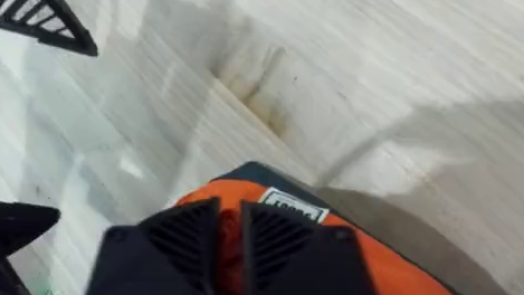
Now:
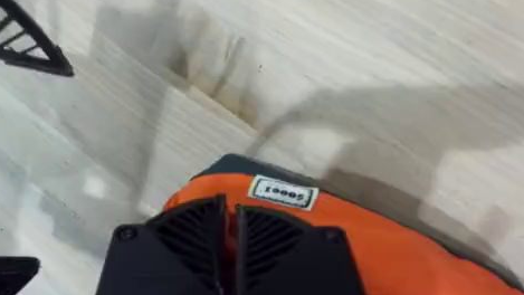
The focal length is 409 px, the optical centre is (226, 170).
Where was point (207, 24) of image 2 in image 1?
[249, 29]
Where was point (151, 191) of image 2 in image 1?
[179, 186]
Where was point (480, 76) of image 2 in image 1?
out of view
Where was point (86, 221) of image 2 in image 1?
[119, 204]
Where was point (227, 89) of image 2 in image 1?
[260, 98]
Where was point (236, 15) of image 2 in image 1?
[278, 24]
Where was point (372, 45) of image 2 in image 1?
[413, 69]
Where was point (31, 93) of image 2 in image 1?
[88, 78]
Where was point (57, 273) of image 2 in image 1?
[89, 246]
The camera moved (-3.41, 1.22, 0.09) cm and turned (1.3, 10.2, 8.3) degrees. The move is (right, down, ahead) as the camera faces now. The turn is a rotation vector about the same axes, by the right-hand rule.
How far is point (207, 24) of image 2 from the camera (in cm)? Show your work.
In image 1: (249, 29)
Lens distortion: small
Corrected for the turn = (249, 29) rotated by (-1.3, -10.2, -8.3) degrees = (156, 41)
Disparity in x = 156 - 207 = -51 px
Pixels from centre = 156 - 226 = -70 px
Depth = (focal length * move right - pixels from centre * move ahead) / disparity = (409 * (-3.41) - (-70) * 0.09) / (-51) = (-1394.69 - (-6.3)) / (-51) = -1388.39 / (-51) = 27.2 cm
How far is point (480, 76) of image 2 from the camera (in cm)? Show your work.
In image 1: out of view, so can't triangulate
Estimated depth: about 23.6 cm
